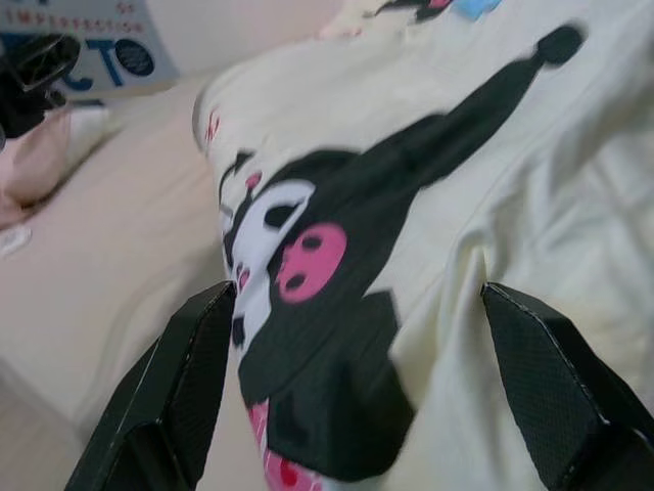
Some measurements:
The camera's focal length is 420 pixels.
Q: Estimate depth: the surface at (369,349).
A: 5.2 inches
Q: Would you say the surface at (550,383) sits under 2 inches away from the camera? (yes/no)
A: no
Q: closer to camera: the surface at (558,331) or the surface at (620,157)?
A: the surface at (558,331)
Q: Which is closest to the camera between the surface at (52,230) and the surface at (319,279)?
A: the surface at (319,279)
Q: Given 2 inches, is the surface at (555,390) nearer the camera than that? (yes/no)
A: no
